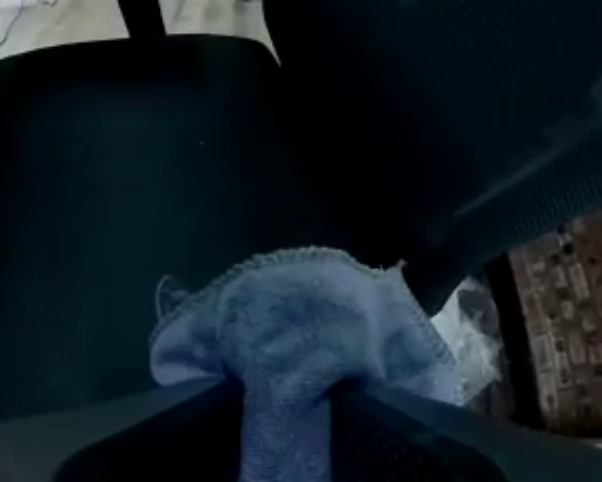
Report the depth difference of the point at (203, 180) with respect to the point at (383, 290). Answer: Around 22 centimetres deeper.
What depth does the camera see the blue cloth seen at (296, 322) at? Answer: Its depth is about 10 centimetres.
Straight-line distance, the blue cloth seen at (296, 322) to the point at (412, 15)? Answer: Just about 27 centimetres.
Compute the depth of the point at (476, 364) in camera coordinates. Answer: Close to 70 centimetres.
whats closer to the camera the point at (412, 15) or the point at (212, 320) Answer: The point at (212, 320) is closer to the camera.
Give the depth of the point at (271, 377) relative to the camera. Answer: About 10 centimetres.
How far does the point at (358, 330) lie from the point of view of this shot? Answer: Its depth is about 10 centimetres.
